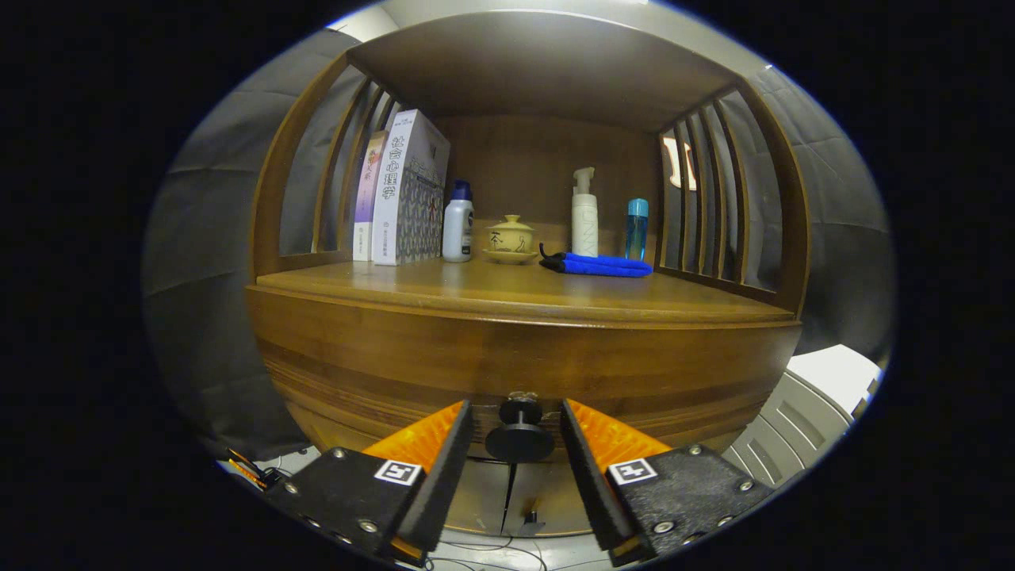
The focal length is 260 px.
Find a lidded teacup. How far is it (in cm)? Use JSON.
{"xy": [510, 238], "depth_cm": 35.9}
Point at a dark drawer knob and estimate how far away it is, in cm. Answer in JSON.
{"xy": [519, 436], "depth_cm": 11.6}
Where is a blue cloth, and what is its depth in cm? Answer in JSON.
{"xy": [599, 264], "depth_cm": 32.2}
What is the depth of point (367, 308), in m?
0.150
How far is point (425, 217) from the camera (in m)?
0.359
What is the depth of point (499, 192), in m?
0.458
